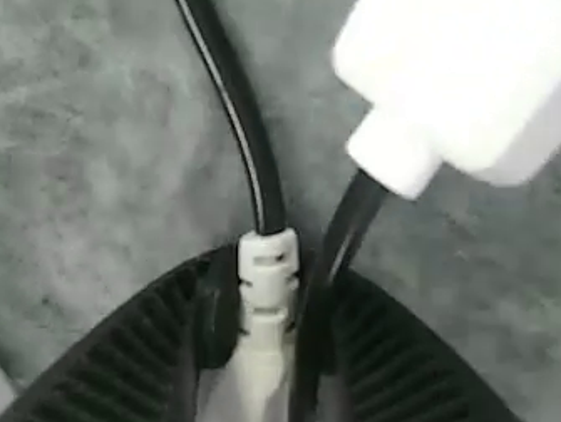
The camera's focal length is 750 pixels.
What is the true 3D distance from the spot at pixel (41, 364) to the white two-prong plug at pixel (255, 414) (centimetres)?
3.6 centimetres
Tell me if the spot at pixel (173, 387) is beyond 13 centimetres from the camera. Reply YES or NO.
NO
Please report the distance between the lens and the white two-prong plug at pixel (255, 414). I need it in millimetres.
Depth: 119 millimetres.
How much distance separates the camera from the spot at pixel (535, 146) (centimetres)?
About 8.9 centimetres.
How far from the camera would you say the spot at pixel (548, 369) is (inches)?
It's roughly 5.0 inches from the lens.
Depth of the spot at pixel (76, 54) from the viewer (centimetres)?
About 11.1 centimetres.
